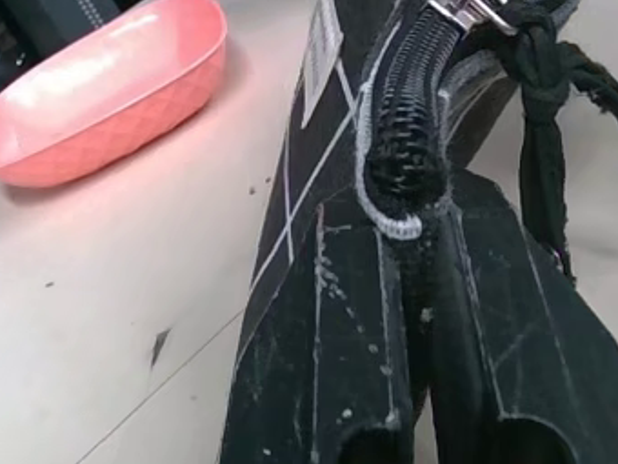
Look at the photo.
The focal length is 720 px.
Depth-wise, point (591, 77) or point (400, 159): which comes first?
point (400, 159)

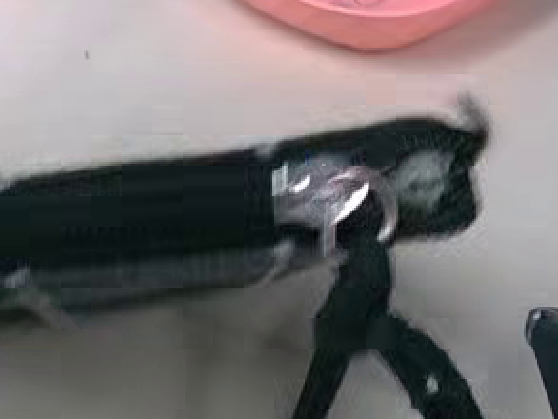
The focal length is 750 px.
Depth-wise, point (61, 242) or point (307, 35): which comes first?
point (61, 242)

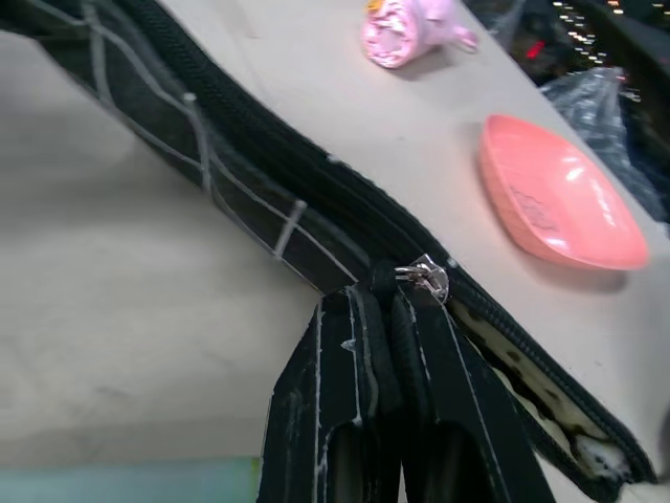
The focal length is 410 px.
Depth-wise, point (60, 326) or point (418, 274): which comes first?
point (418, 274)

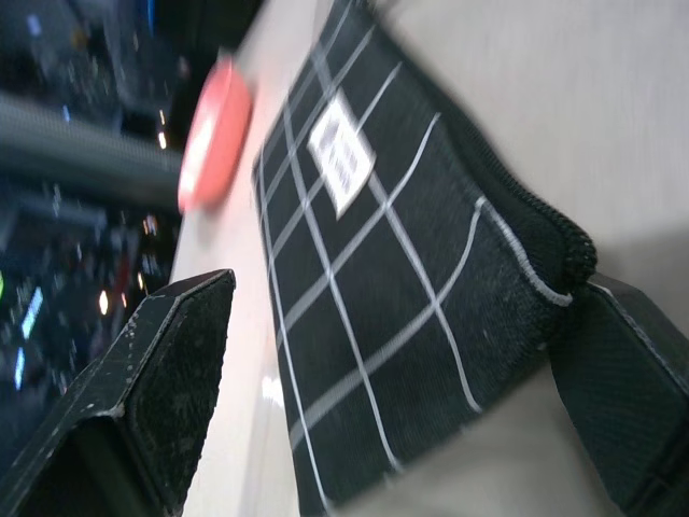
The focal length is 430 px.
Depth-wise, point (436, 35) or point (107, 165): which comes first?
point (436, 35)

